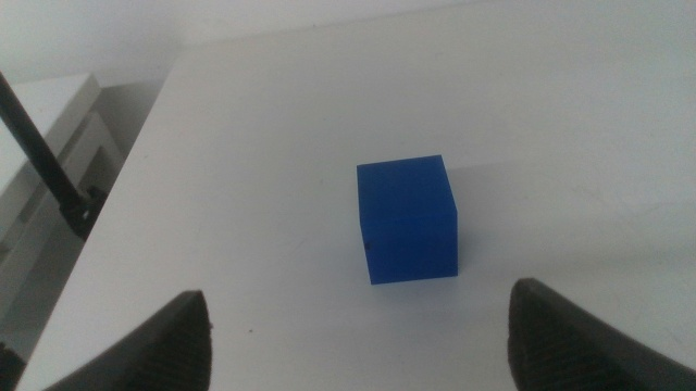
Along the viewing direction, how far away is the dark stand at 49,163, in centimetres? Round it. About 43 cm from the camera.
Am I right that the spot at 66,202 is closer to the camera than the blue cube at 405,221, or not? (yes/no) No
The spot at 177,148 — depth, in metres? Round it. Close to 0.41 m.
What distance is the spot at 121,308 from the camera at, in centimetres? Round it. Close to 28 cm.
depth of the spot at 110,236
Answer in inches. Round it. The camera is 13 in from the spot at 110,236.
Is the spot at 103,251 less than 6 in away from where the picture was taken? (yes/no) No
